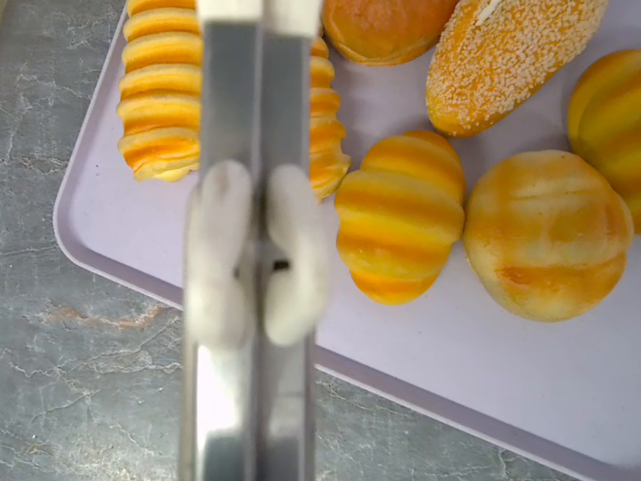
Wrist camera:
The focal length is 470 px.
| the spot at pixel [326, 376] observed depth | 0.286 metres. |
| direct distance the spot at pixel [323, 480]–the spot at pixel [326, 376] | 0.056 metres. |
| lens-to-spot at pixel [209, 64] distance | 0.067 metres. |
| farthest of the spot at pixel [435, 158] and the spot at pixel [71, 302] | The spot at pixel [71, 302]. |
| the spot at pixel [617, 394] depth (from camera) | 0.276 metres. |
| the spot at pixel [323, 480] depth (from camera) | 0.279 metres. |
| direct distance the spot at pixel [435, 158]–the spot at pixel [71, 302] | 0.247 metres. |
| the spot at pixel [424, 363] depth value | 0.282 metres. |
